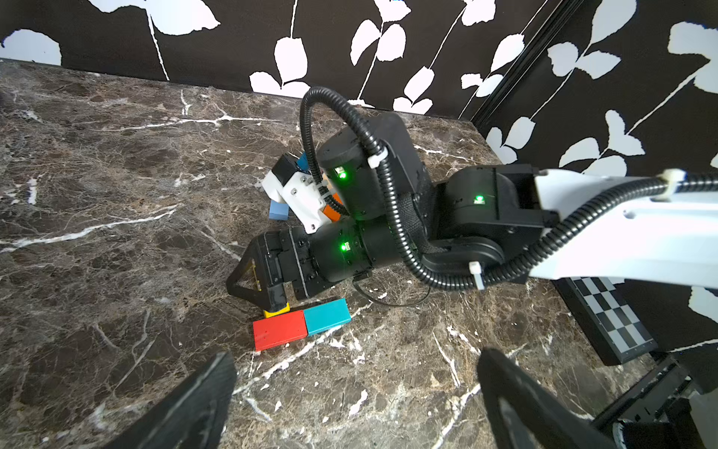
1. Where does the red brick at (279, 329) sit, left or right, with respect to the gripper?
left
2. How much further along its pointing direction must the tool tip go to reach the level of the red brick at (279, 329) in centimeters? Just the number.
14.8
3. What's the remaining forward stroke to the teal brick at (327, 315) in centimeters? Just the number.
17.5
